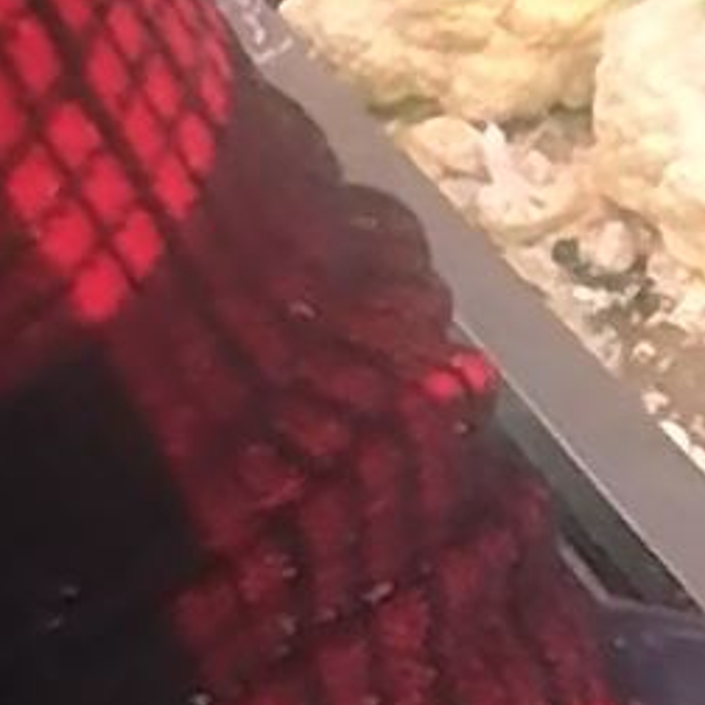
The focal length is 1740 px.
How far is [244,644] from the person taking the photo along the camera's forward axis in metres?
0.310

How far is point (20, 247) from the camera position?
0.250 m

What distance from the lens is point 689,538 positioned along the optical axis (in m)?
0.493

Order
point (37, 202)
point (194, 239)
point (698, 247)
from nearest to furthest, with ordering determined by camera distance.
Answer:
point (37, 202) < point (194, 239) < point (698, 247)

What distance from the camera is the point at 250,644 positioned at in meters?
0.310

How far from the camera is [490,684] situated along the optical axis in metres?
0.304

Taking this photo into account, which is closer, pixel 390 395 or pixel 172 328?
pixel 172 328

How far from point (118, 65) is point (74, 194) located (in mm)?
20

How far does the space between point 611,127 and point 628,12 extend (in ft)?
0.144

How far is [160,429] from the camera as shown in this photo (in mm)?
289

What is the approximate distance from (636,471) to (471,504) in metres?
0.201

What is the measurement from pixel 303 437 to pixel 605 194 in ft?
1.357

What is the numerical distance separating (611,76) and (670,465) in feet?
0.602

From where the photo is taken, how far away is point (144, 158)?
0.857 ft

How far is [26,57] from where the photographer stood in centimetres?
23.6

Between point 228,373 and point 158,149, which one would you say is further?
point 228,373

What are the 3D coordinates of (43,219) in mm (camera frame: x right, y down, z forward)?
(-44, -19, 250)

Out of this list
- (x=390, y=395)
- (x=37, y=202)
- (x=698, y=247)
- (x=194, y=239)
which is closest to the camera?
(x=37, y=202)

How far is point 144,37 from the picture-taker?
10.14 inches

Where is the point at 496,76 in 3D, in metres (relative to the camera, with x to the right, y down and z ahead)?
(0.060, -0.116, 0.728)

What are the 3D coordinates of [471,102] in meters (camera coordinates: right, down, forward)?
(0.050, -0.107, 0.737)

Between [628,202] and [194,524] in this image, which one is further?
[628,202]

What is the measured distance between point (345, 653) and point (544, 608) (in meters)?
0.041
